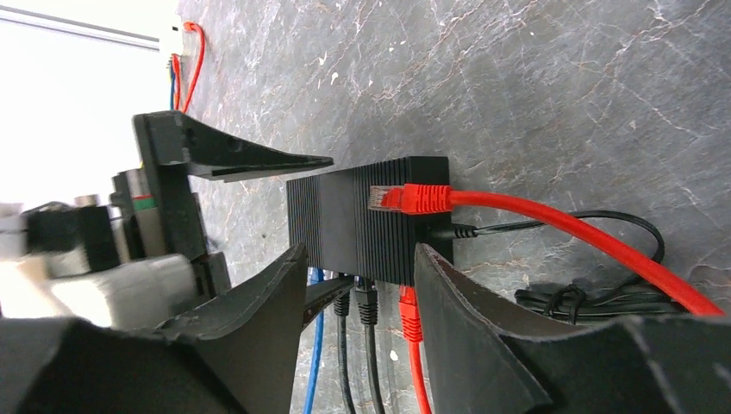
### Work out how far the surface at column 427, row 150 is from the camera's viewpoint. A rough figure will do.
21 cm

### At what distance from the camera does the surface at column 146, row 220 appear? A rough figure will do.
14 cm

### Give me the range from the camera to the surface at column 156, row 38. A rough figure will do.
81 cm

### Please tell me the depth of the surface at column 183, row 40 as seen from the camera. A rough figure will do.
67 cm

